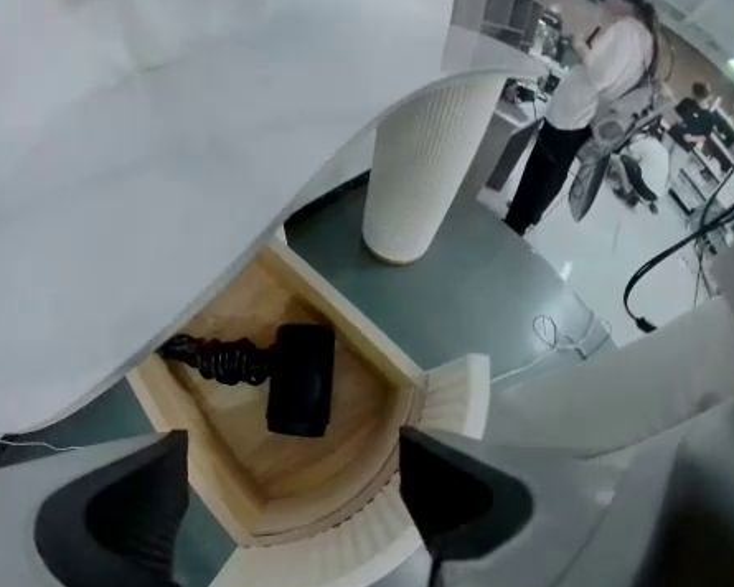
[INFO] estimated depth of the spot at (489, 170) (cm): 119.5
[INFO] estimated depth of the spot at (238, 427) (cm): 25.7
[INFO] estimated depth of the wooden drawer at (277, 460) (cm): 24.9
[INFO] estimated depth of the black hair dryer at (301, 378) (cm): 23.9
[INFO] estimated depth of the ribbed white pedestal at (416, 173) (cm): 68.4
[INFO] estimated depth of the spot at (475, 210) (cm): 124.8
